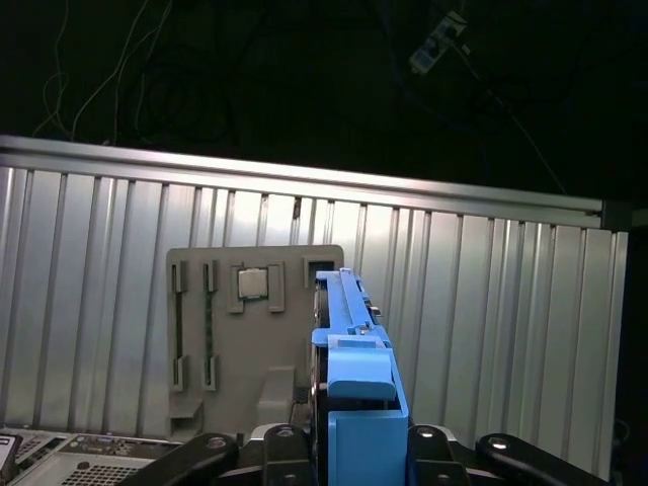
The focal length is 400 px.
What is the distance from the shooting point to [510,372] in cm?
49.1

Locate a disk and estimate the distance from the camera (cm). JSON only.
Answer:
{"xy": [358, 425], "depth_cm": 10.3}

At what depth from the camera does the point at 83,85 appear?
1.30m

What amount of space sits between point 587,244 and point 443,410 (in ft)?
0.90

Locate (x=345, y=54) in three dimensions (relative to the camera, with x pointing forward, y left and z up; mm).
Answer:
(1343, -73, 655)

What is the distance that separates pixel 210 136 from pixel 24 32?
69.4 cm

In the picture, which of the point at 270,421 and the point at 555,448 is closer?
the point at 270,421

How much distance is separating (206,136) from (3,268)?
3.077 ft

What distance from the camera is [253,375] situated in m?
0.47

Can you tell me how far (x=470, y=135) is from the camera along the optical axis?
4.477 feet

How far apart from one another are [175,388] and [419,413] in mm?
289

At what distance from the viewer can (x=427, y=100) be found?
4.447ft

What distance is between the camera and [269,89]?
1.33 meters

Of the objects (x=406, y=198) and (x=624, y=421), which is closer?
(x=406, y=198)

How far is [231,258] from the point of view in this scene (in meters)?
0.47

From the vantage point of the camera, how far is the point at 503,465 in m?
0.10

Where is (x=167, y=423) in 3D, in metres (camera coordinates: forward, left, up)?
(0.428, 0.169, -0.189)

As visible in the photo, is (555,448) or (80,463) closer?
(80,463)
